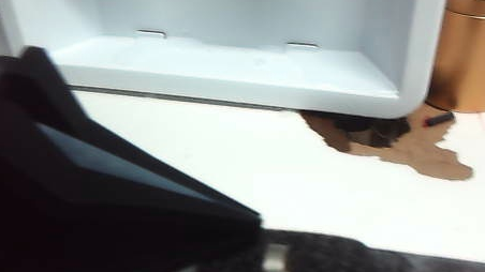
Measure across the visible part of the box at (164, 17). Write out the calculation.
Actual span ≈ 24.1 cm
Opposite edges: (2, 17), (440, 17)
Apparent span = 440 - 2 = 438 px
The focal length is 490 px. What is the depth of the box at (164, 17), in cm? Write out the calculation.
Distance = focal length * actual span / apparent span = 490 * 24.1 / 438 = 27.0 cm
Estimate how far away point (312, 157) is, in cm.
24.4
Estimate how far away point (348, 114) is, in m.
0.264
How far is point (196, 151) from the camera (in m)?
0.251
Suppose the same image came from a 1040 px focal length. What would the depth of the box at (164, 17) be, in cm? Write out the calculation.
Distance = focal length * actual span / apparent span = 1040 * 24.1 / 438 = 57.2 cm
